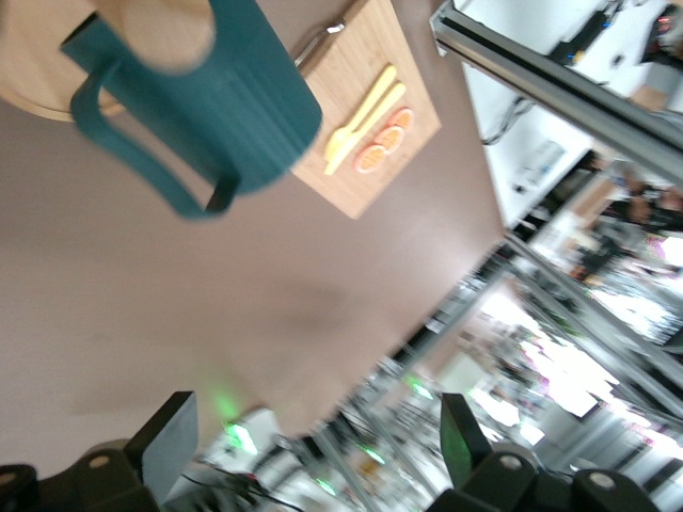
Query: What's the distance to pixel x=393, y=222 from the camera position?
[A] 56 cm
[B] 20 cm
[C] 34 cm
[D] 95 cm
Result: D
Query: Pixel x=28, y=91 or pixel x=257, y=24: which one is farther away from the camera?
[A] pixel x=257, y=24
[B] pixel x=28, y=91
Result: B
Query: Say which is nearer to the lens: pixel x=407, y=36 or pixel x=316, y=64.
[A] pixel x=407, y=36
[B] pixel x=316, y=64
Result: B
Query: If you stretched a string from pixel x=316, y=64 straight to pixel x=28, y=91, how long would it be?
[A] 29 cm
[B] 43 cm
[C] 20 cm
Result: A
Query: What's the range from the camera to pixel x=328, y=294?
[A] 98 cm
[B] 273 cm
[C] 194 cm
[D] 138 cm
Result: A
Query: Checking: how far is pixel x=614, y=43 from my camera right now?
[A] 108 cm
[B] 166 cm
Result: A
